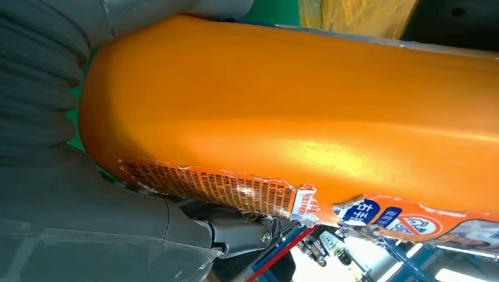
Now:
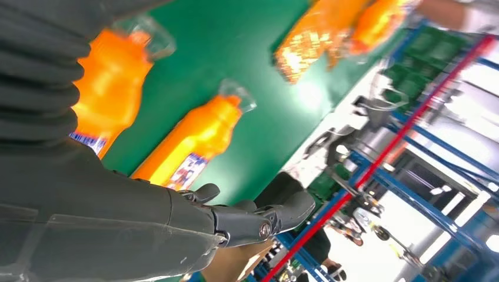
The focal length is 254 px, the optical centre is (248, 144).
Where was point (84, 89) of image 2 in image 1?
hidden
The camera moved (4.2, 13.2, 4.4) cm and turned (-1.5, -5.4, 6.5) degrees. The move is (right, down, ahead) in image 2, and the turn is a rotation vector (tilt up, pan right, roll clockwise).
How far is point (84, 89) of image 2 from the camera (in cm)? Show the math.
Same point in image 1: hidden, so can't triangulate
Estimated depth: about 21.5 cm
